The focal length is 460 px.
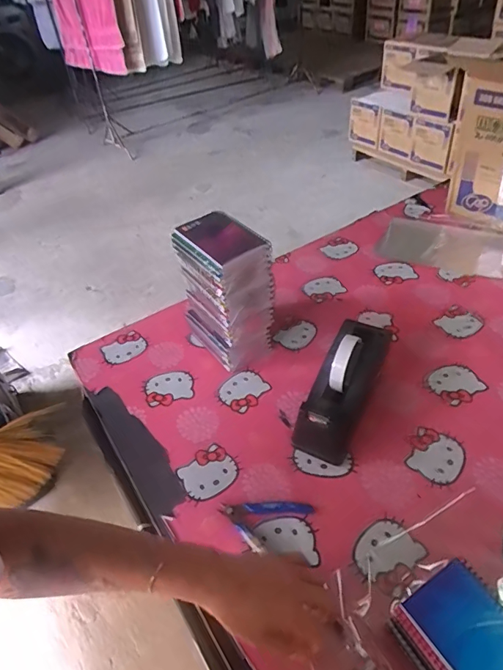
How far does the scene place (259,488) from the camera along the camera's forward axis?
626 millimetres

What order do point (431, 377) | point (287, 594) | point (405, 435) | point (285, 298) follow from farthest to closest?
point (285, 298)
point (431, 377)
point (405, 435)
point (287, 594)

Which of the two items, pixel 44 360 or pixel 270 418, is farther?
pixel 44 360

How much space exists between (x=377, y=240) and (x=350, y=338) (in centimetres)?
50.3

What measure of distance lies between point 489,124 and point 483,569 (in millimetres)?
861

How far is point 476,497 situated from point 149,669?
108.4 centimetres

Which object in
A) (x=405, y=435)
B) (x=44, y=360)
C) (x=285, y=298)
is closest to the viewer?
(x=405, y=435)

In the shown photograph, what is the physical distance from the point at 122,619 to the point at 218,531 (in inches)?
37.11

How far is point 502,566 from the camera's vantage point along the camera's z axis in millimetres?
528

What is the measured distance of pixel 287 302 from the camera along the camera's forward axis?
35.77 inches

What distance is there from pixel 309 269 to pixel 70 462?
1329 millimetres

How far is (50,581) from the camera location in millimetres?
409

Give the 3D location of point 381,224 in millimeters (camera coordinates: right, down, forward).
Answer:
(319, -271, 1123)

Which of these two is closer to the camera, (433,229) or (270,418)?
(270,418)

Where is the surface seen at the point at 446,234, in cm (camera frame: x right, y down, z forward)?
(45.0, -23.2, 105.5)

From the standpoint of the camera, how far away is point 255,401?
737 millimetres

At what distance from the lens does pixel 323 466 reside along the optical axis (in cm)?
63.6

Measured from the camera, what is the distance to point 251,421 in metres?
0.706

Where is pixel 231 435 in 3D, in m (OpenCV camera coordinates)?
(-0.030, 0.151, 0.687)

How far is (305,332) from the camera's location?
83.8 centimetres

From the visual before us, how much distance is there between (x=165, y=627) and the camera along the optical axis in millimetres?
1251

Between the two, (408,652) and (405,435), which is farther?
(405,435)

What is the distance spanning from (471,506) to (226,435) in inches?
13.41
